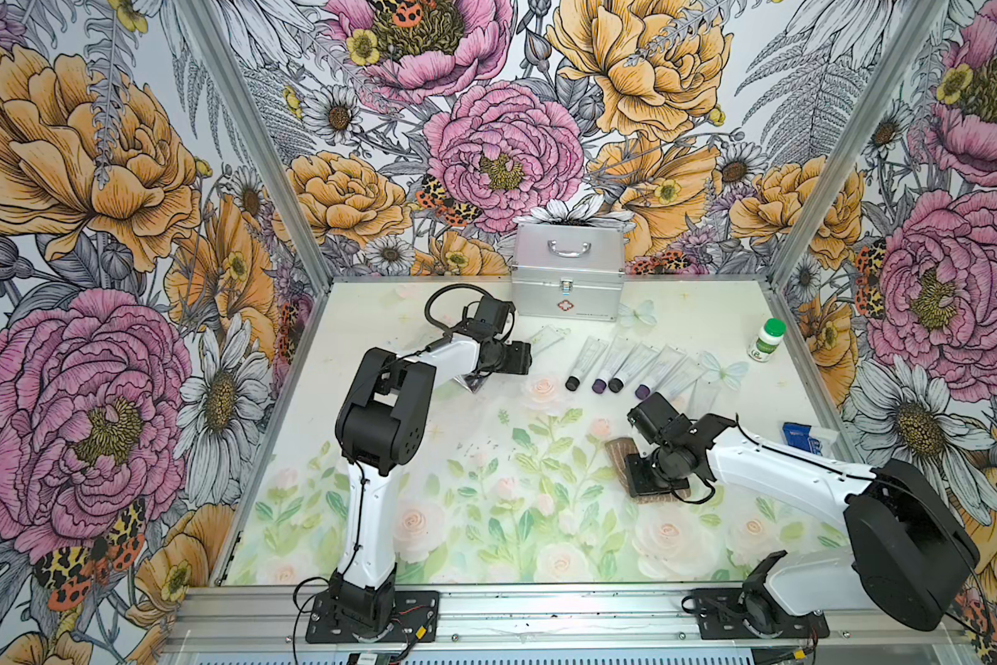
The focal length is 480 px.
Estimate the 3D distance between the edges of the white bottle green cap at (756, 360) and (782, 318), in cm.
11.1
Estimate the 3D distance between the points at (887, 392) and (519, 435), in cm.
70.6
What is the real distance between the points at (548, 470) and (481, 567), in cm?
20.5
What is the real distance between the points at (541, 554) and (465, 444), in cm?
25.1
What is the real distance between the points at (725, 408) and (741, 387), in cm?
6.9
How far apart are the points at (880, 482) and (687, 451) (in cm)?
21.5
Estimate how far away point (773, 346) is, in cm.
102.7
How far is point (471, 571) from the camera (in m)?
0.801
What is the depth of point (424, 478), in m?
0.900
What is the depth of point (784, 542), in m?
0.828
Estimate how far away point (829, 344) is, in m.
1.074
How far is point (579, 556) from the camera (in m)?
0.815
